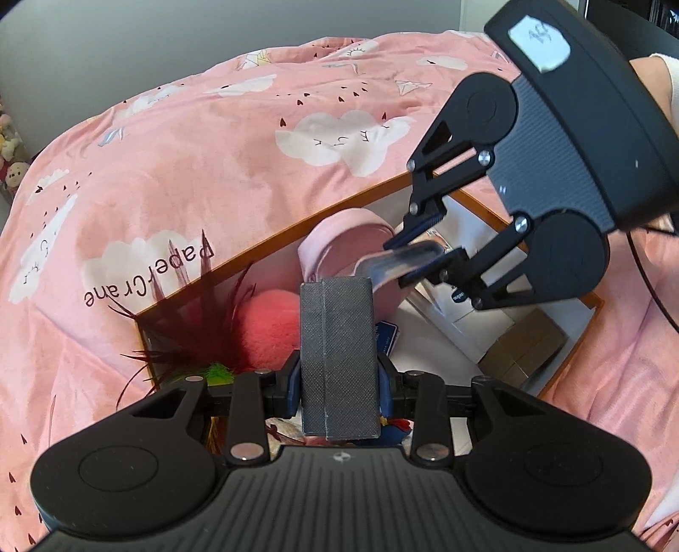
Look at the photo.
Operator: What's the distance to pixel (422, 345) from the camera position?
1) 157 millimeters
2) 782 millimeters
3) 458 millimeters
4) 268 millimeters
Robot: 4
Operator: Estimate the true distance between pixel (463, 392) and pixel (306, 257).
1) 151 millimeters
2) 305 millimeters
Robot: 1
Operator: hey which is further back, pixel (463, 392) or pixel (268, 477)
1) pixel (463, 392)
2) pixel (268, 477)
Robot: 1
